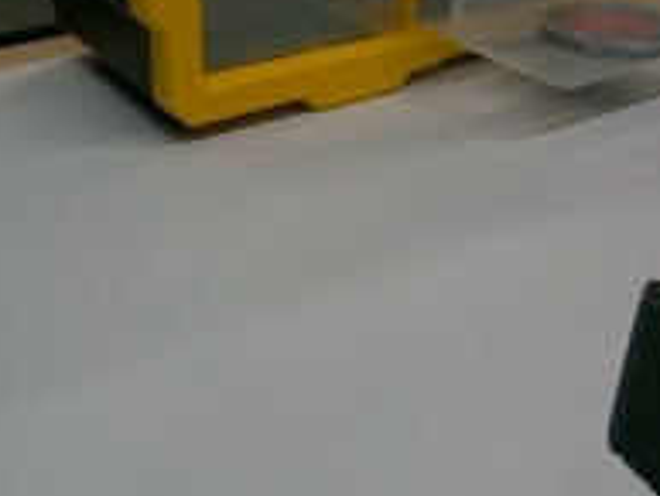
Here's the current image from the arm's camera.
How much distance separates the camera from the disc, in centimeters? 32.8
